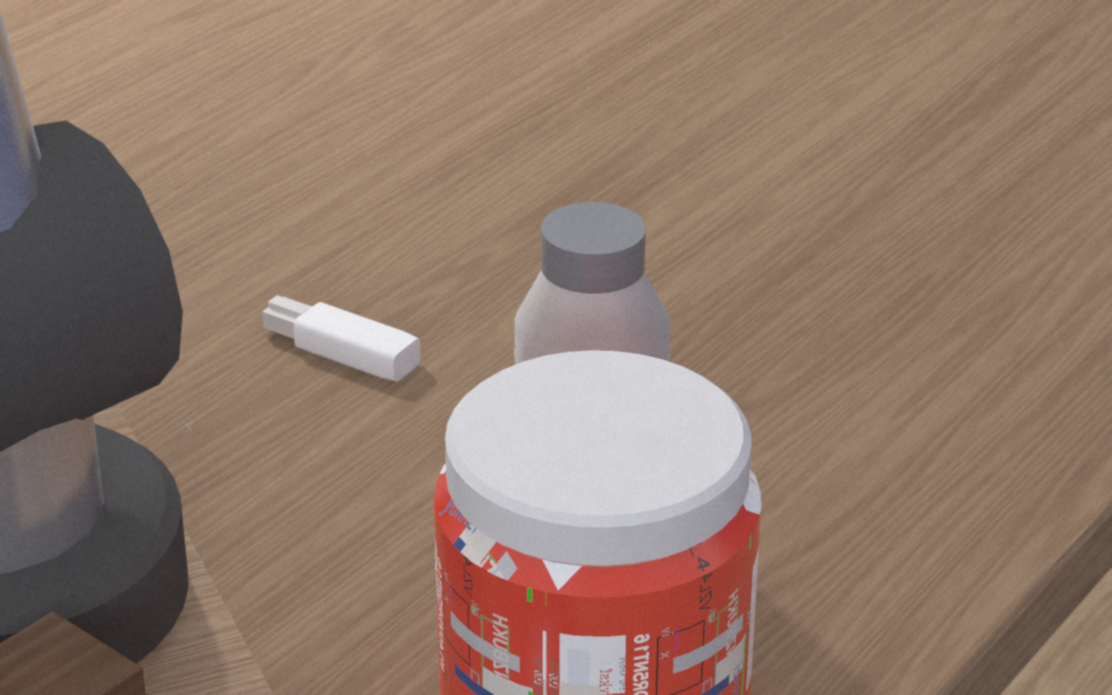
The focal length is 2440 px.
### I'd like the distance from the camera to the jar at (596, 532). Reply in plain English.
The estimated depth of the jar at (596, 532) from the camera is 56.6 centimetres.

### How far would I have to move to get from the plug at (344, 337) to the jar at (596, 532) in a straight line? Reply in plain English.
The actual distance between the plug at (344, 337) and the jar at (596, 532) is close to 27.2 centimetres.

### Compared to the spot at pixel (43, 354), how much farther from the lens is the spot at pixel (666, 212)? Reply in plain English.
Depth-wise, the spot at pixel (666, 212) exceeds the spot at pixel (43, 354) by 28.0 centimetres.

